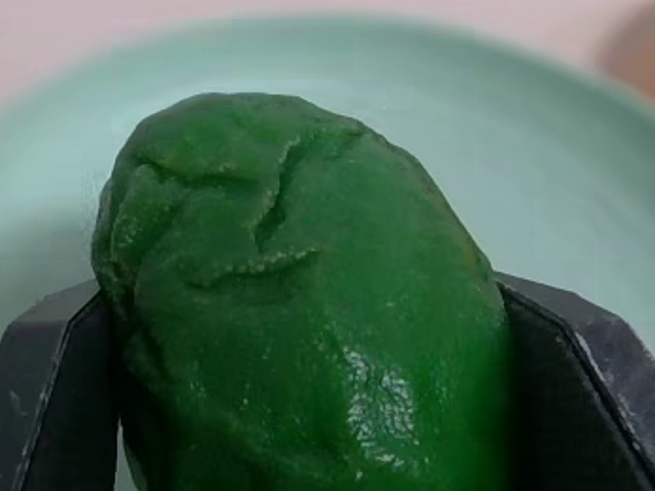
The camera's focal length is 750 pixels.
1. So how far away from us is the spot at pixel [216, 191] in this picture?
84 mm.
2. how far away is the spot at pixel [316, 259] from the camera in this shot
77 mm.
3. Please compute the straight-line distance between the spot at pixel [335, 242] and the spot at pixel [216, 191].
16 mm.
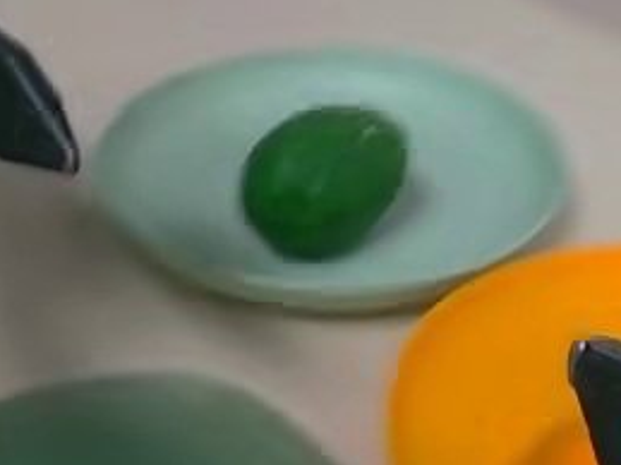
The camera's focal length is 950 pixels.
4. So how far away from us is the spot at pixel [348, 319] in this picture?
346 mm.
5. how far away is the spot at pixel [454, 207] from the camera in this shot
400 mm.
6. Please compute the straight-line distance between the spot at pixel [216, 451] and the spot at pixel [370, 403].
54 mm.
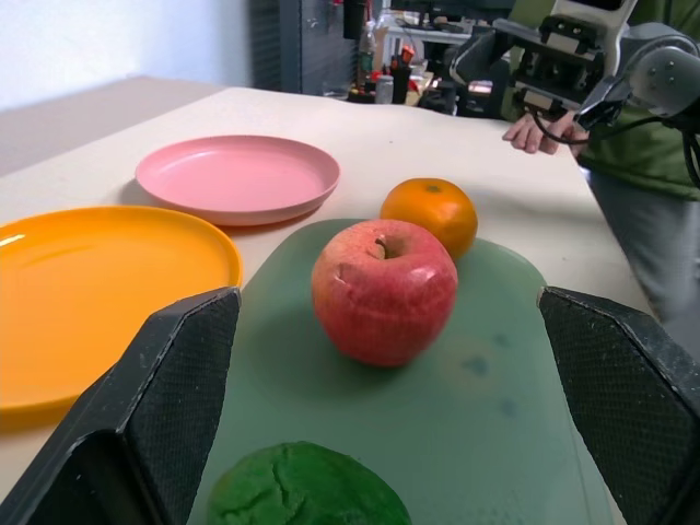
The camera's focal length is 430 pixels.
7. So how far away from us is the spot at pixel [118, 86] in this picture?
761 mm.
8. how far away is the spot at pixel [373, 391] from the camera in this shot
222 mm.
9. Please compute the straight-line distance between the spot at pixel [373, 391] and the spot at pixel [343, 291].
57 mm.
